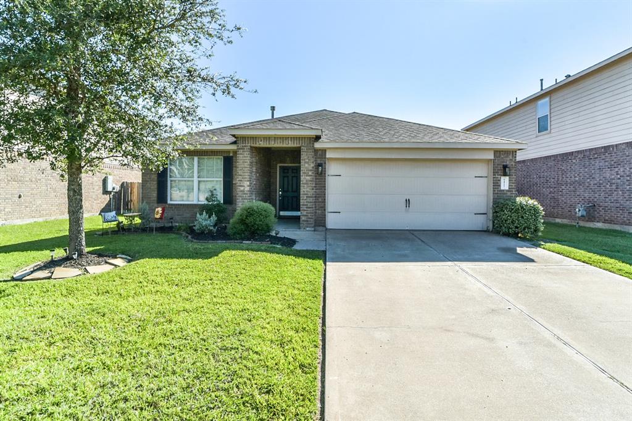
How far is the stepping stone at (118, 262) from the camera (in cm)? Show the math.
Endpoints: (106, 262), (128, 262)
Physical size ≈ 39.7 cm
Size in the image = 128 − 106 = 22 px
Focal length ≈ 300 px
Depth = focal length × physical size / size in the image = 300 × 39.7 / 22 = 541.4 cm
